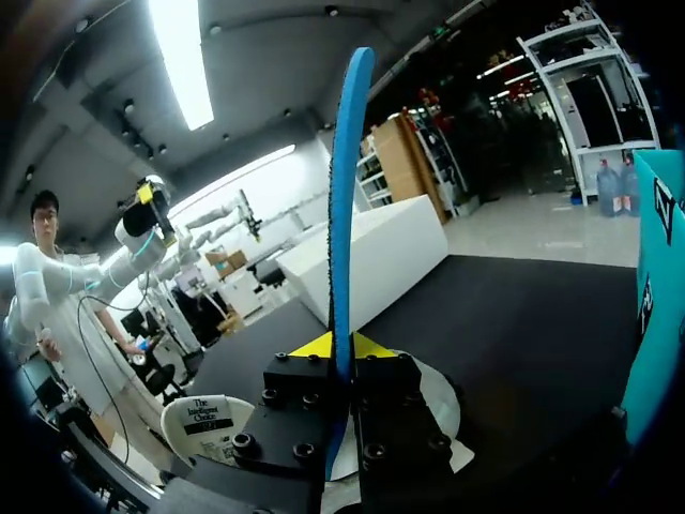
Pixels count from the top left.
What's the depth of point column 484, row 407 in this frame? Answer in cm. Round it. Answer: 14 cm.
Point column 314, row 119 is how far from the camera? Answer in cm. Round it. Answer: 470 cm.
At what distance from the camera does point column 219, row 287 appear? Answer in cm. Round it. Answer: 396 cm.
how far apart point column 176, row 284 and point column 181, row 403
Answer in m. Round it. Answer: 4.73 m.
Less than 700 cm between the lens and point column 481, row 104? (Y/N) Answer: Y.
